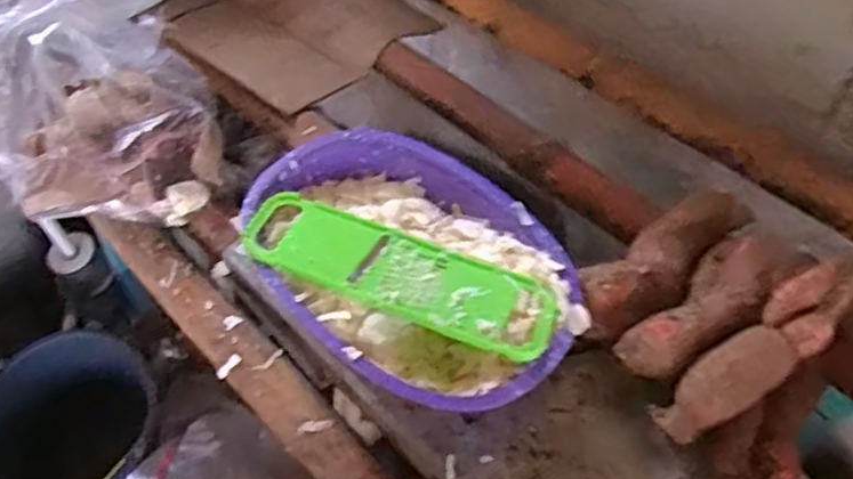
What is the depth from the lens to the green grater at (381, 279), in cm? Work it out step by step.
Edge pixels: (247, 222), (554, 333)
Real size across the line of sight ≈ 27.7 cm
Size in the image = √((554 - 247)² + (333 - 222)²) = 326 px
Focal length ≈ 810 px
Distance from the camera = focal length × real size / size in the image = 810 × 27.7 / 326 = 68.8 cm
